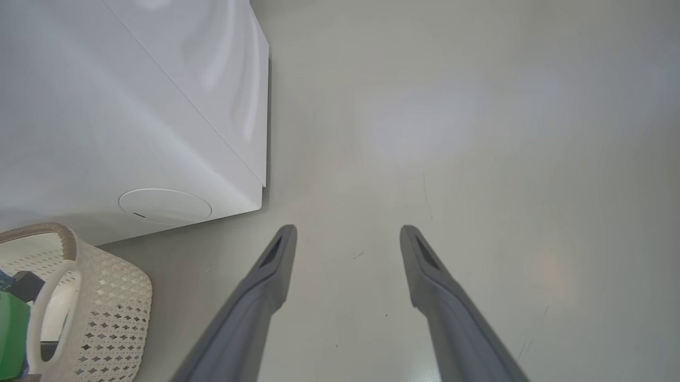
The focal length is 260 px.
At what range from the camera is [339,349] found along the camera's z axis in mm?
290

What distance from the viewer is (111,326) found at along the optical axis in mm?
289

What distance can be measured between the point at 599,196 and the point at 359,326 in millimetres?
316

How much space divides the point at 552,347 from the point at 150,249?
552mm

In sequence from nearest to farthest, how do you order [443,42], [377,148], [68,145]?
[68,145] < [377,148] < [443,42]

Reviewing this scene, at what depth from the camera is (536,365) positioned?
0.240 meters

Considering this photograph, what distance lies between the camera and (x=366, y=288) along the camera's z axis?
312 millimetres

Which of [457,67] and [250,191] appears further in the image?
[457,67]

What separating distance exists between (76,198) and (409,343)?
0.419 metres

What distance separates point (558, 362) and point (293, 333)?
275mm

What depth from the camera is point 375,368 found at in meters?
0.274

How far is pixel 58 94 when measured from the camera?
173mm

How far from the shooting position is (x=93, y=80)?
0.558ft

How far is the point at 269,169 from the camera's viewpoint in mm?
431

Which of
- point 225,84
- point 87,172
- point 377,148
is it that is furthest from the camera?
point 377,148

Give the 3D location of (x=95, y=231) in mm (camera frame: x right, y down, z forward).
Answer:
(-375, 61, 375)

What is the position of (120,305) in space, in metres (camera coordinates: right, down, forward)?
(-0.275, 0.142, 0.308)

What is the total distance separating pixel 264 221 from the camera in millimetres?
390

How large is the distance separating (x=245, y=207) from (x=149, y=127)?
0.173 meters

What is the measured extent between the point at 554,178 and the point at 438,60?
0.269 m

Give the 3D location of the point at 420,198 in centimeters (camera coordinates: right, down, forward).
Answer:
(10.4, 1.1, 34.6)

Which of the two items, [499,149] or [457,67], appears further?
[457,67]
